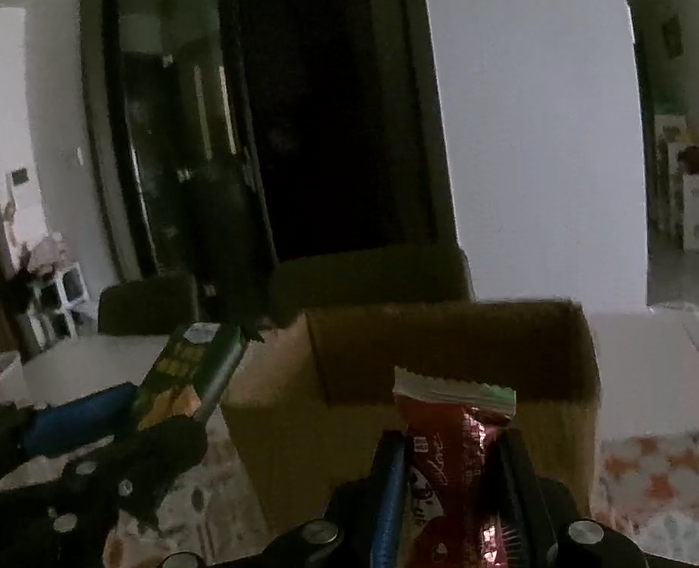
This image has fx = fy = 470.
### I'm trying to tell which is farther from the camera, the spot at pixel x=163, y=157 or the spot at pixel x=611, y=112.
the spot at pixel x=163, y=157

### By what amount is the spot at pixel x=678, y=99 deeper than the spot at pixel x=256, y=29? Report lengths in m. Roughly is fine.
1.5 m

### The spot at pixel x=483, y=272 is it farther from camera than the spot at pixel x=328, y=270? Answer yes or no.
yes

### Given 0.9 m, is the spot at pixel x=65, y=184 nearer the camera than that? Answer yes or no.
no

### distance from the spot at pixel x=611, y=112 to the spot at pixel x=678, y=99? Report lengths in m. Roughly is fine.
3.0 m

